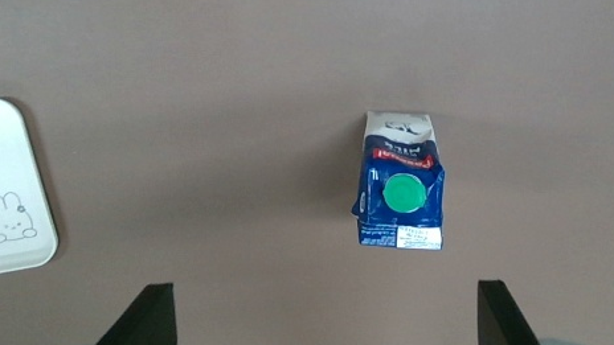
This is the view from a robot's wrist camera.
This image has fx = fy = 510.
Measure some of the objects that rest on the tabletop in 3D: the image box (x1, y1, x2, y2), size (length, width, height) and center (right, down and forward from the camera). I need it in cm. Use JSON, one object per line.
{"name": "blue milk carton", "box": [352, 112, 445, 250], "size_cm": [9.0, 7.5, 20.2], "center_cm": [9.0, -0.7, 52.4]}

